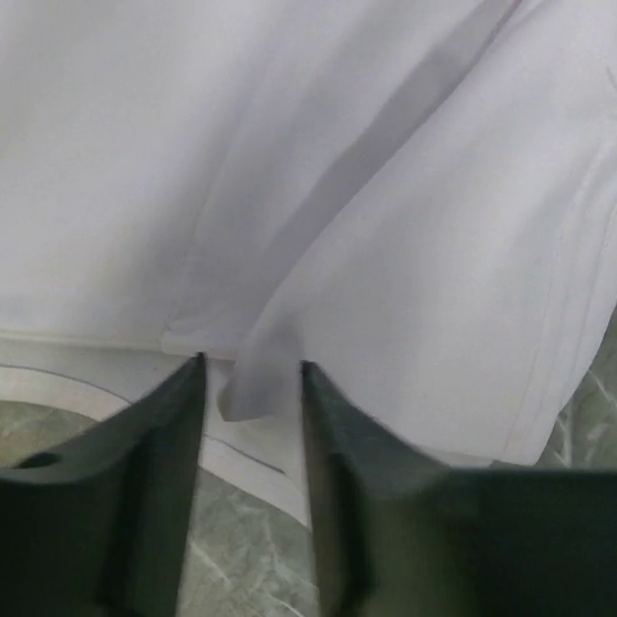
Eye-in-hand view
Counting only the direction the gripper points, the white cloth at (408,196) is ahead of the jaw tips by 0.04 m.
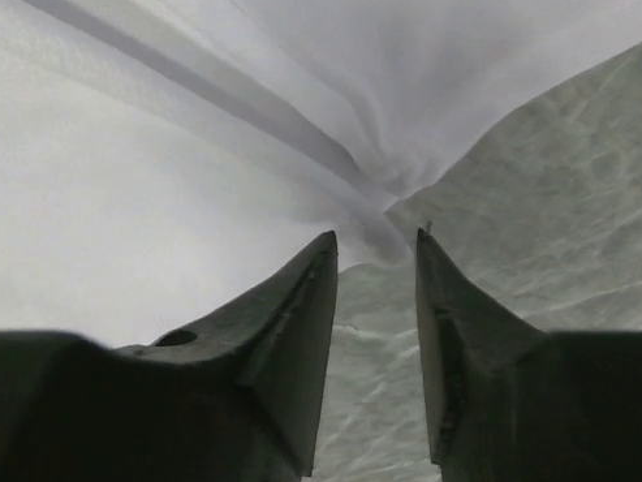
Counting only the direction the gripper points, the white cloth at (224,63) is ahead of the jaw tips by 0.02 m.
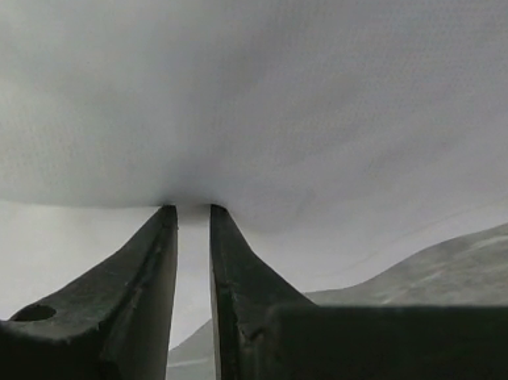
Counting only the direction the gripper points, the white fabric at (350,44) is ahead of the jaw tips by 0.01 m.
